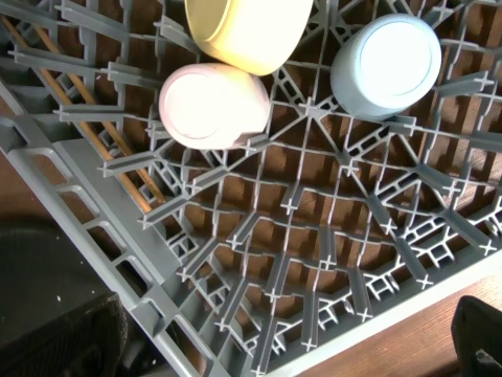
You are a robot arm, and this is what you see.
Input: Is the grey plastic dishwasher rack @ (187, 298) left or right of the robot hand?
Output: left
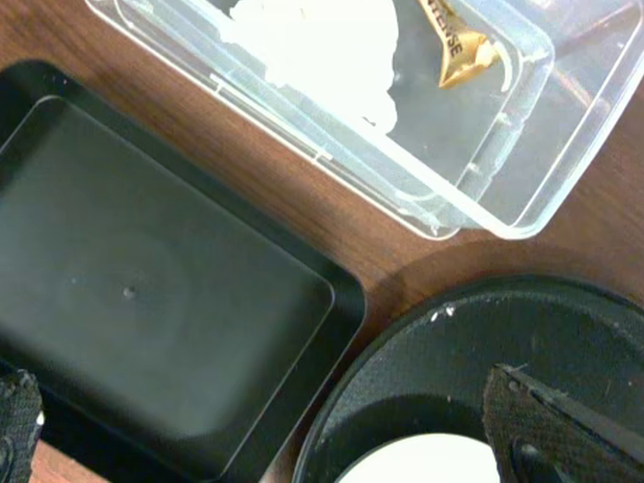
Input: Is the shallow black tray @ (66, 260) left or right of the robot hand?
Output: left
